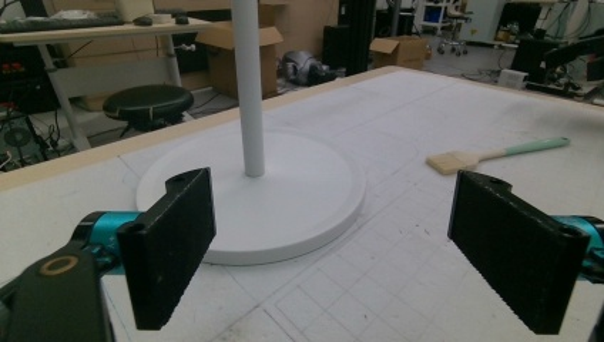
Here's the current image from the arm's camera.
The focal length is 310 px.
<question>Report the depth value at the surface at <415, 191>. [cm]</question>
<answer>About 28.9 cm.</answer>
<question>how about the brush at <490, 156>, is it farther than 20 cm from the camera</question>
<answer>Yes</answer>
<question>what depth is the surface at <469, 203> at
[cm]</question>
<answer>Roughly 9.2 cm.</answer>
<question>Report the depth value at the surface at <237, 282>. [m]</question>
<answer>It's roughly 0.198 m from the lens.</answer>
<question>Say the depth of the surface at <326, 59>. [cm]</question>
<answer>319.4 cm from the camera.</answer>
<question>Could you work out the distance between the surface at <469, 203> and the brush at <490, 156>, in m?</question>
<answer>It comes to 0.301 m.</answer>
